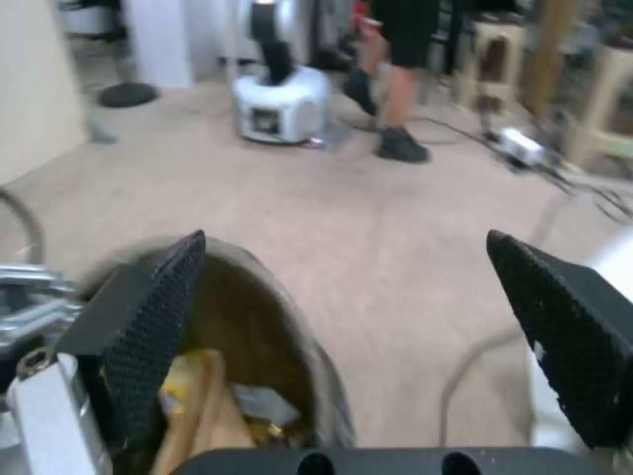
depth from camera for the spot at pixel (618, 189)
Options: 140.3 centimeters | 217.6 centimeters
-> 140.3 centimeters
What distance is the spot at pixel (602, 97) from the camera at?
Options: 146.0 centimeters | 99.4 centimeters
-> 146.0 centimeters
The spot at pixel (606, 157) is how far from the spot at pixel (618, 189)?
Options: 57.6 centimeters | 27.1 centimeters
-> 27.1 centimeters
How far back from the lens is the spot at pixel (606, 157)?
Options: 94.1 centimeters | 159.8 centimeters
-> 159.8 centimeters
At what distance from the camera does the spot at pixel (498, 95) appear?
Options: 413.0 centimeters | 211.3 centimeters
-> 211.3 centimeters
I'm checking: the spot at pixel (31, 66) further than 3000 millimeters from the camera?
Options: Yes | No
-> No
